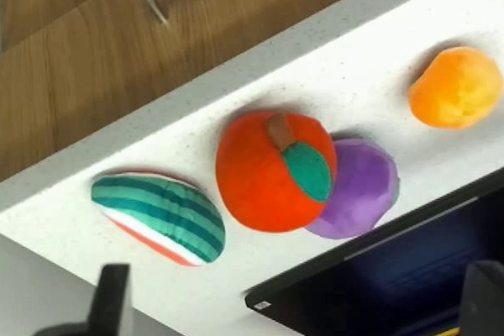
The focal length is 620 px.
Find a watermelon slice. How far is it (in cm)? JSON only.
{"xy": [164, 215], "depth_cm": 43.4}
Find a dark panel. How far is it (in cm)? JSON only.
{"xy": [415, 245], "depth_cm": 57.8}
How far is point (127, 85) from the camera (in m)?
0.462
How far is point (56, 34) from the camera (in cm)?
53.4
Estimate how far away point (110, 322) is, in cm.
12.7
